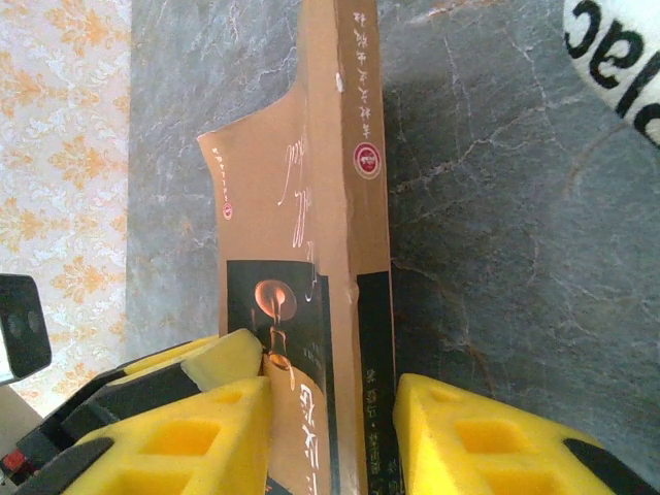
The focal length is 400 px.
If you stretched a string from the spot at (44, 93) straight to the spot at (642, 452), how long would it be in centimetres? Leave out the unit.
Answer: 53.1
Please report the distance between the lens and the spot at (602, 235). [centimetres] Leave out the unit.
Answer: 9.2
How far is the spot at (387, 33) from me, looking through this camera in centimetres? Leave out the unit.
Answer: 13.8
Could you estimate how far the spot at (384, 285) is from the camera in centimetres? Leave out the unit.
Answer: 8.7
Check: the spot at (44, 93) nearer than 60 cm to camera? Reply YES or NO.
Answer: YES.
Not the pixel distance, the real one: how far is the spot at (384, 285) from the spot at (26, 83) in centimetres? Leave out the unit.
Answer: 48.1
Estimate the distance that separates the spot at (25, 390) and the spot at (387, 33). [centimetres] Leave out the unit.
Answer: 56.8
